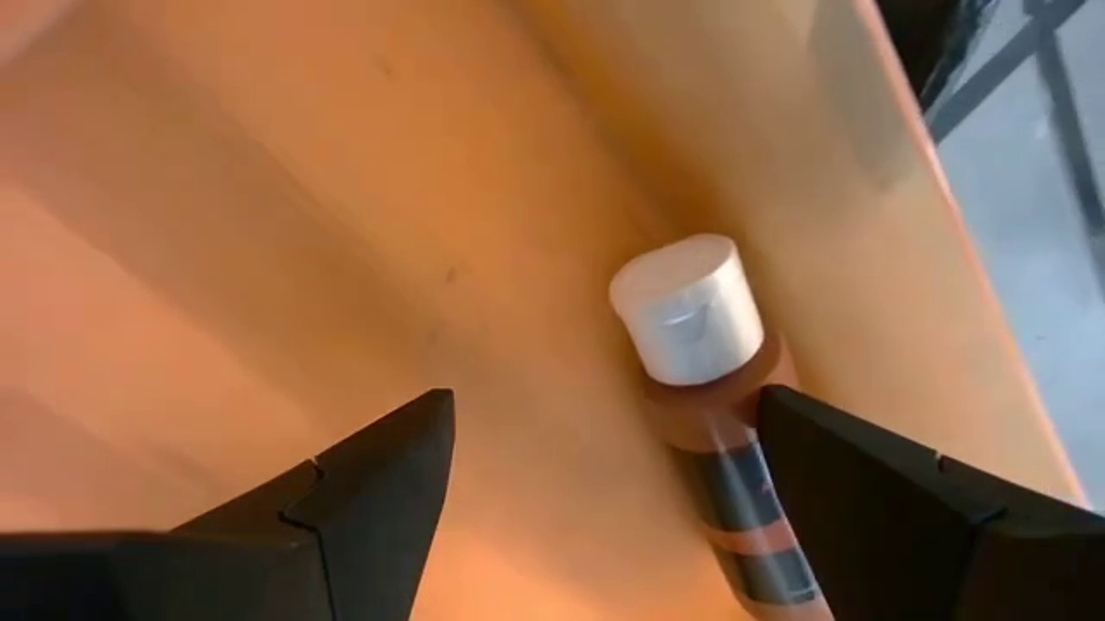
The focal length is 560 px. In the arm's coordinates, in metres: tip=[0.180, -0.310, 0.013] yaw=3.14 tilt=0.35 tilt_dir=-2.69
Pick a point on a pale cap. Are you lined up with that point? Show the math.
Pale cap: pixel (694, 321)
Where the gripper would land: (578, 369)
Gap right in the picture ≈ 0.014 m
Gap up in the picture ≈ 0.016 m
Picture right, in the arm's axes = (cos(yaw), sin(yaw)) = (cos(3.14), sin(3.14)) = (-1.000, 0.002)
Picture up, in the arm's axes = (-sin(yaw), cos(yaw)) = (-0.002, -1.000)
Move = gap right × picture right + gap up × picture up = 0.014 × (-1.000, 0.002) + 0.016 × (-0.002, -1.000) = (-0.014, -0.016) m
Target = tip + move = (0.180, -0.310) + (-0.014, -0.016) = (0.166, -0.326) m
Length of the move = √((-0.014)² + (-0.016)²) = 0.021 m
Lined up (within 0.02 m)? 0.021 ≥ 0.02, so no
